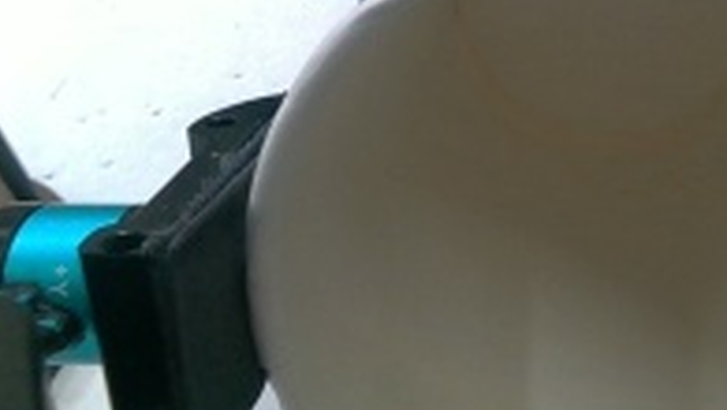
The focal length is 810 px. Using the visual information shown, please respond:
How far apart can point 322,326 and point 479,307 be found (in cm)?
2.1

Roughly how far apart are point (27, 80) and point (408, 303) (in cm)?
29.2

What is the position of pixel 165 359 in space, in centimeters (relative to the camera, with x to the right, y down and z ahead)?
(-1.7, 1.3, 7.7)

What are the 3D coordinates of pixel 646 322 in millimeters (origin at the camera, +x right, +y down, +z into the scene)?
(35, 15, 98)

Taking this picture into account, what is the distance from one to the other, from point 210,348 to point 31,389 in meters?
0.018

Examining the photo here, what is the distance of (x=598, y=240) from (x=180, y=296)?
5.9 cm

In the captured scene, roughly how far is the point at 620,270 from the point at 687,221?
1.1 centimetres

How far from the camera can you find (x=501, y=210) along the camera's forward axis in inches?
4.32

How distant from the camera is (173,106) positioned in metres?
0.323

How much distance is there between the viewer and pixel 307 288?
8.6 centimetres

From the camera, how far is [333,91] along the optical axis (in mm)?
76

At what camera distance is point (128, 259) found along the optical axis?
74 millimetres

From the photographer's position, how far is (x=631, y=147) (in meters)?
0.117

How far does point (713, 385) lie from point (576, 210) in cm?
3.2

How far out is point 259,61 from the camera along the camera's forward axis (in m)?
0.336

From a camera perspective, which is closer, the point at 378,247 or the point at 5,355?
the point at 5,355

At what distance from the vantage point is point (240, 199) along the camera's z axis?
0.084 meters

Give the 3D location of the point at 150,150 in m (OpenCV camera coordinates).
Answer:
(-0.074, -0.020, 0.309)

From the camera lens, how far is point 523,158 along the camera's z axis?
0.116 metres
